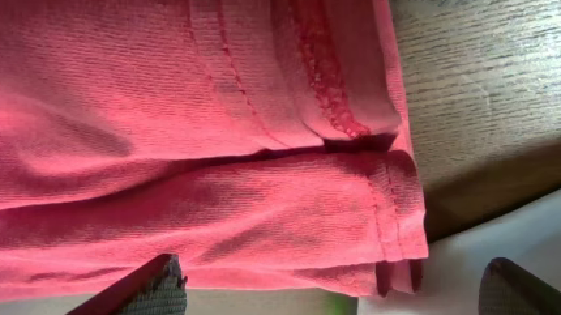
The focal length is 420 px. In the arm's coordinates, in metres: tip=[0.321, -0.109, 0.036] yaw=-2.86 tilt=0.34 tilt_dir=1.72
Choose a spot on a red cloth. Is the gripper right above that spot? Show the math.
Red cloth: at (162, 92)
Where the gripper would land: (335, 189)
Offset right in the picture ≈ -0.036 m
Offset up in the picture ≈ 0.035 m
Picture right, in the arm's axes = (cos(yaw), sin(yaw)) = (cos(-2.86), sin(-2.86)) = (-0.961, -0.278)
Picture up, in the arm's axes = (-sin(yaw), cos(yaw)) = (0.278, -0.961)
Move = offset right × picture right + offset up × picture up = -0.036 × (-0.961, -0.278) + 0.035 × (0.278, -0.961) = (0.044, -0.024) m
Goal = tip + move = (0.321, -0.109) + (0.044, -0.024) = (0.365, -0.133) m
Distance to move = √(0.044² + (-0.024)²) = 0.050 m
Lined up (within 0.02 m)? 0.050 ≥ 0.02, so no
